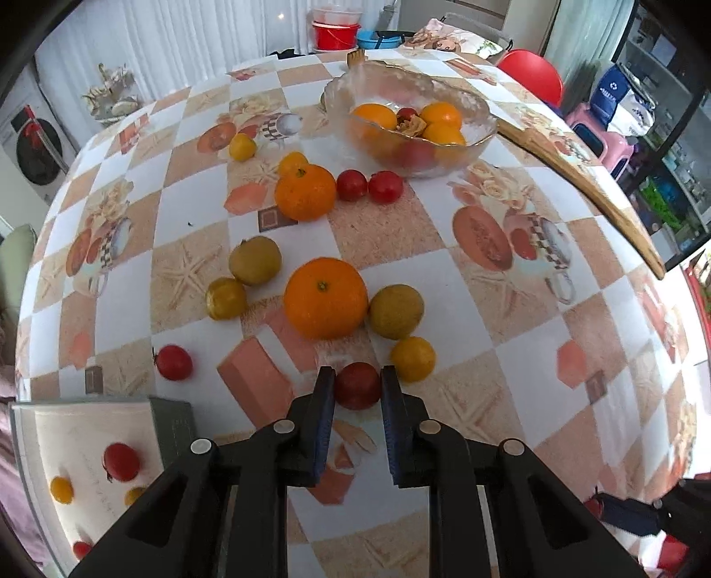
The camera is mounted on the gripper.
<question>Claim one: the red cherry tomato @ (173,362) sits left of the small yellow fruit @ (413,358). Claim two: the red cherry tomato @ (173,362) sits right of the small yellow fruit @ (413,358). Which claim is false, the first claim or the second claim?</question>
<answer>The second claim.</answer>
<question>To stop the small yellow fruit @ (413,358) from being pushed sideways into the red cherry tomato @ (173,362), which side of the small yellow fruit @ (413,358) should a stopper go on, left or right, as the camera sees it?</question>
<answer>Left.</answer>
